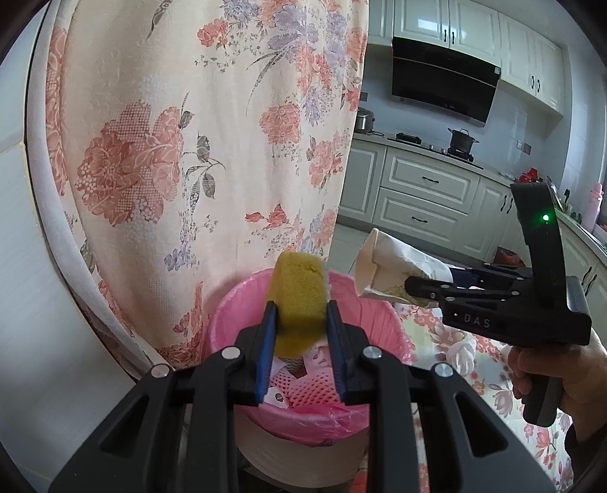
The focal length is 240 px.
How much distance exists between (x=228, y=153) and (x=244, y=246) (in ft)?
0.490

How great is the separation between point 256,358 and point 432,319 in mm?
407

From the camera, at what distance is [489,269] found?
7.37 inches

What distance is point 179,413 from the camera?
58 mm

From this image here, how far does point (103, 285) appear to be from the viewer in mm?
142

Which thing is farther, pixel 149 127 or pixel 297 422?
pixel 297 422

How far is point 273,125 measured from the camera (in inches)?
12.20

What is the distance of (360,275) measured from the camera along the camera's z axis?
23.7 centimetres

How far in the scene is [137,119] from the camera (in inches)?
4.74

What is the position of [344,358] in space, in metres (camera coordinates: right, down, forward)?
(0.015, 0.040, 0.078)

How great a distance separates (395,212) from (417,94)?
1.098 m

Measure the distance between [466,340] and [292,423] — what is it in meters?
0.284

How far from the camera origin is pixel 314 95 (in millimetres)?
394

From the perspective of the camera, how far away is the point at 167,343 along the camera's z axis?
0.200m

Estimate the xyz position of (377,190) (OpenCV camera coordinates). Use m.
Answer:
(0.566, -0.431, 1.733)

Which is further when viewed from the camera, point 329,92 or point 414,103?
point 414,103

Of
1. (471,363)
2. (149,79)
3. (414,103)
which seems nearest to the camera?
(149,79)

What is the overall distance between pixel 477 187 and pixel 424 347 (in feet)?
5.252

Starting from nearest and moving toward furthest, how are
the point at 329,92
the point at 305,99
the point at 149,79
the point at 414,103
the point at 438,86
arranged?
the point at 149,79 → the point at 305,99 → the point at 329,92 → the point at 438,86 → the point at 414,103

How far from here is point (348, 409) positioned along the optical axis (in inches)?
6.96

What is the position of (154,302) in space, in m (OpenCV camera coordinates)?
(-0.135, 0.050, 0.181)

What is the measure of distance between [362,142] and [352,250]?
81.4cm

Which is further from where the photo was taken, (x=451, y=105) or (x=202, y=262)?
(x=451, y=105)
